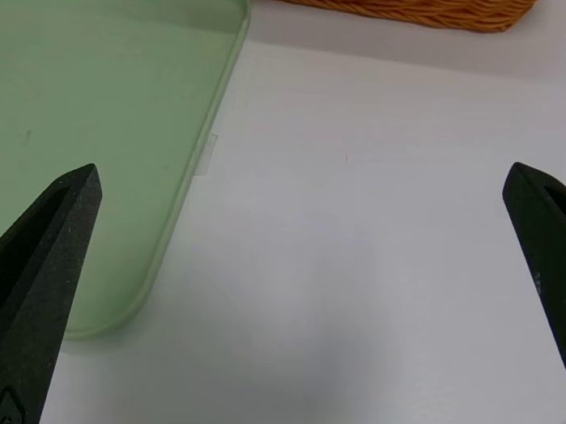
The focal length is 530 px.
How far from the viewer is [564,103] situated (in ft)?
1.08

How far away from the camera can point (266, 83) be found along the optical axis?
333 millimetres

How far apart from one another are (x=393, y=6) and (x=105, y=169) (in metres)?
0.22

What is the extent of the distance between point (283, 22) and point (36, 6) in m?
0.18

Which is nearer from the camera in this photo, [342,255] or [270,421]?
[270,421]

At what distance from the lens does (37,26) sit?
355 mm

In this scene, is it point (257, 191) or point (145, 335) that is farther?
point (257, 191)

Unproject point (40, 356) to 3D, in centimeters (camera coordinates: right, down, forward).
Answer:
(-3.8, 2.3, 8.1)

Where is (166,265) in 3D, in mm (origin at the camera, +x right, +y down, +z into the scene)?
(-60, 27, 267)

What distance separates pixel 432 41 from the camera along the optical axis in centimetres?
35.5

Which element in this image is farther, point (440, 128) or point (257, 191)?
point (440, 128)

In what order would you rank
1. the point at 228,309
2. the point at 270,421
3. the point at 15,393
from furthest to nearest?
the point at 228,309 → the point at 270,421 → the point at 15,393

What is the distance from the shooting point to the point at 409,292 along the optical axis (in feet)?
0.86

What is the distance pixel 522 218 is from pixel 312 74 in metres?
0.25

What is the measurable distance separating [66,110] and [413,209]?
21.4 cm

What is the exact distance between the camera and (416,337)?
0.821ft

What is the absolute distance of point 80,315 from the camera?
0.819 feet

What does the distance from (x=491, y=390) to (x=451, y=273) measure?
0.187 ft

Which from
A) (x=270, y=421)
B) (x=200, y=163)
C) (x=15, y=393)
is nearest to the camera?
(x=15, y=393)

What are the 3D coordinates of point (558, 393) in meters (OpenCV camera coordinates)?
(0.121, 0.080, 0.238)

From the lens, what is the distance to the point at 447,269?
10.59 inches

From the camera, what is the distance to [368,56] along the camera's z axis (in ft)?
1.14

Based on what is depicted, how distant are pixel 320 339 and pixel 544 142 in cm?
17.9
